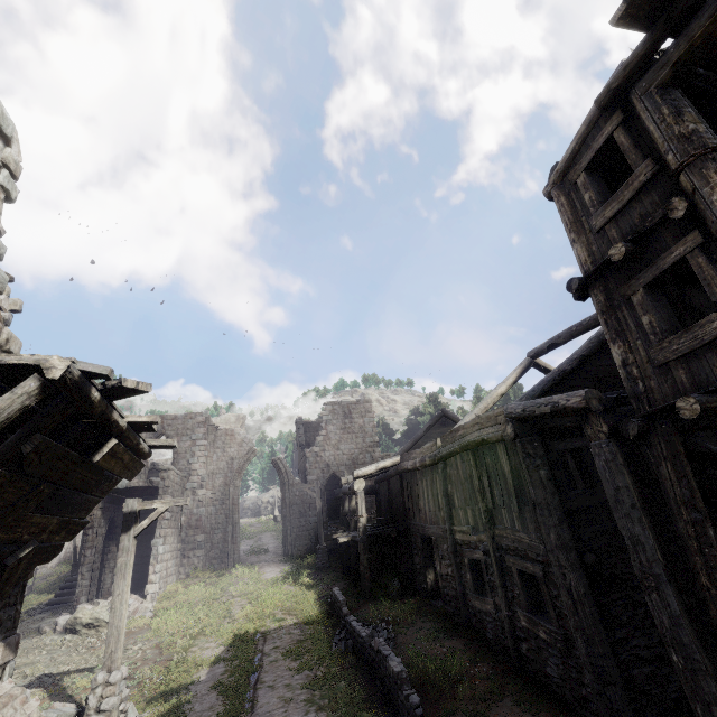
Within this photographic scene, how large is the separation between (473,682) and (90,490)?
9.18 m

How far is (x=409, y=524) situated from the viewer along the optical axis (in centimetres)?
1573

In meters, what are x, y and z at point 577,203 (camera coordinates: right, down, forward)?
(4.55, -3.22, 7.45)

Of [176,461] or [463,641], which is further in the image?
[176,461]

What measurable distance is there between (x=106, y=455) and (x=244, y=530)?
37061 mm

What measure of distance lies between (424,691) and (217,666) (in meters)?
5.98

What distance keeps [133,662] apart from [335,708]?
26.4 ft

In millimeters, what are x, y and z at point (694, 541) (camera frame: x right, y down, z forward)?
(4892, 2670, 5227)

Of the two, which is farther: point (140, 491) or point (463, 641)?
point (140, 491)

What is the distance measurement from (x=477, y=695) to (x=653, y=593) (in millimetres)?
4545

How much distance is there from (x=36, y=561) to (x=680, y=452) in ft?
37.7

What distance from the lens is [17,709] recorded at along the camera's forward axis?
20.1 feet

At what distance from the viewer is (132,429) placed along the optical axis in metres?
7.08

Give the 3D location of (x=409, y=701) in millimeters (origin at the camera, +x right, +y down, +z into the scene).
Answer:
(975, 6570, 6859)

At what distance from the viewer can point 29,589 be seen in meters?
31.1

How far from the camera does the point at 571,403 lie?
6824mm

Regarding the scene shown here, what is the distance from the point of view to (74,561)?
111 feet

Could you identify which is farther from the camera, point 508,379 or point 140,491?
point 140,491

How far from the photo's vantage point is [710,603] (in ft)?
16.4

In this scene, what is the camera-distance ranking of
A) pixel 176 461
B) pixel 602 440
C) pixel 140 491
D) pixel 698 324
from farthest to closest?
pixel 176 461
pixel 140 491
pixel 602 440
pixel 698 324

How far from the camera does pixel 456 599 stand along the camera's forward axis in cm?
1152

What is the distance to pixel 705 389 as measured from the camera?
4988 millimetres

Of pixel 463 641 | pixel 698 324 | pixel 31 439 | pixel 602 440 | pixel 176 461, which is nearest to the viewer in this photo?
pixel 31 439
